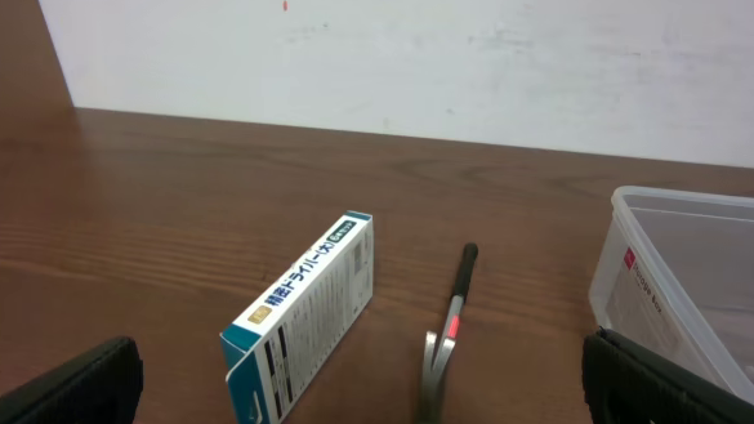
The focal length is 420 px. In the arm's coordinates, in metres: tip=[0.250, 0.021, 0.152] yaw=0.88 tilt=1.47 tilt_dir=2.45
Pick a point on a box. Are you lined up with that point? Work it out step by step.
Box: pixel (279, 340)
Going straight down, the gripper lands: below the image
Offset right in the image ~ -0.044 m
Offset up in the image ~ 0.087 m
Image right, in the arm's axes = (cos(yaw), sin(yaw)) = (cos(0.88), sin(0.88)) = (0.637, 0.771)
Image up, in the arm's axes = (-sin(yaw), cos(yaw)) = (-0.771, 0.637)
Move = offset right * image right + offset up * image up = -0.044 * (0.637, 0.771) + 0.087 * (-0.771, 0.637) = (-0.095, 0.021) m
Goal = tip + move = (0.250, 0.021) + (-0.095, 0.021) = (0.155, 0.042) m
Distance to move = sqrt((-0.095)**2 + 0.021**2) = 0.097 m
Lined up (within 0.02 m)? 0.097 >= 0.02, so no
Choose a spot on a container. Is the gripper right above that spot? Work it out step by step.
Container: pixel (695, 228)
Going straight down, the gripper lands: below the image
Offset right in the image ~ 0.238 m
Offset up in the image ~ 0.185 m
Image right, in the arm's axes = (cos(yaw), sin(yaw)) = (cos(0.88), sin(0.88)) = (0.637, 0.771)
Image up, in the arm's axes = (-sin(yaw), cos(yaw)) = (-0.771, 0.637)
Move = offset right * image right + offset up * image up = 0.238 * (0.637, 0.771) + 0.185 * (-0.771, 0.637) = (0.009, 0.301) m
Goal = tip + move = (0.250, 0.021) + (0.009, 0.301) = (0.259, 0.322) m
Distance to move = sqrt(0.009**2 + 0.301**2) = 0.301 m
Lined up (within 0.02 m)? 0.301 >= 0.02, so no
